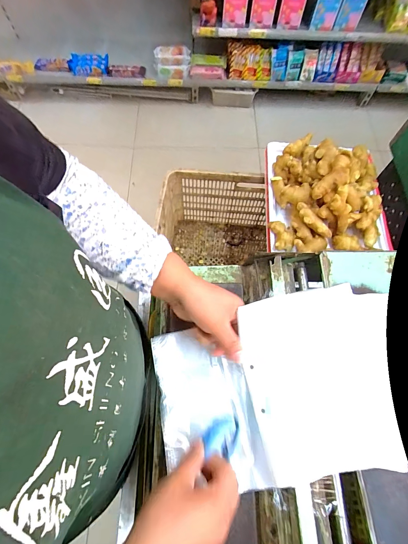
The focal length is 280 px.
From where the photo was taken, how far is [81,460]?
210 mm

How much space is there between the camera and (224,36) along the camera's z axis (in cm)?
146.8

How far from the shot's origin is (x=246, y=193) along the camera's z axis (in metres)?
1.001

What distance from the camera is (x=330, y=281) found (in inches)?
17.56

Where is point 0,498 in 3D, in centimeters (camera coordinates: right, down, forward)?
(-10.6, 11.8, 14.7)

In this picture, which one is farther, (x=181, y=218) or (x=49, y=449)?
(x=181, y=218)

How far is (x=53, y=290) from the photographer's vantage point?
18.1 cm

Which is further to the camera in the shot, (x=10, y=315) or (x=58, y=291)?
(x=58, y=291)

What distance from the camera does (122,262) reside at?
1.150ft

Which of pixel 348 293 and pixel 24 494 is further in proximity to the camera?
pixel 348 293

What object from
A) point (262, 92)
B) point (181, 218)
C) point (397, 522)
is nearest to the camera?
point (397, 522)

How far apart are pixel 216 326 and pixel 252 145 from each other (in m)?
1.784

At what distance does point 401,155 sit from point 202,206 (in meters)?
0.684

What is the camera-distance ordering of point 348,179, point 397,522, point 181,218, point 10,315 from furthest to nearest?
point 181,218, point 348,179, point 397,522, point 10,315

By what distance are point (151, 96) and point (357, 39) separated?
120.9 cm

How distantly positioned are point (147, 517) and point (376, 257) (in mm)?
460

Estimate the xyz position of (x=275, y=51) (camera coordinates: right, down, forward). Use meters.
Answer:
(0.373, -1.149, 1.461)

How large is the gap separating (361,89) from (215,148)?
0.902 metres

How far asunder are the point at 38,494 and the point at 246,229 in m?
1.096

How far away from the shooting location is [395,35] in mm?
1367

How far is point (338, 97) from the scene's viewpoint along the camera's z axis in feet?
5.603

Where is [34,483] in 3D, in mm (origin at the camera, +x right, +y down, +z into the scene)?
(-99, 123, 164)

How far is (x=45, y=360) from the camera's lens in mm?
172
